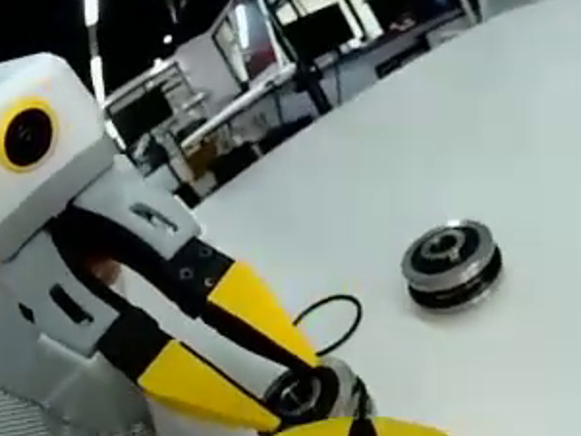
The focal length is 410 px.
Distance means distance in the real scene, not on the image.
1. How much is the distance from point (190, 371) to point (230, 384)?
That's roughly 0.014 meters.
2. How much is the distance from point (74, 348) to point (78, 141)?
That's roughly 0.080 meters.
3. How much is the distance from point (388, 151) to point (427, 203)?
That's roughly 0.144 meters.
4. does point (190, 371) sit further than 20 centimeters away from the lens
no
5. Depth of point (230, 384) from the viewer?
About 0.127 meters.
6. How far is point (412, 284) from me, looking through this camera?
It's roughly 0.164 meters from the lens.
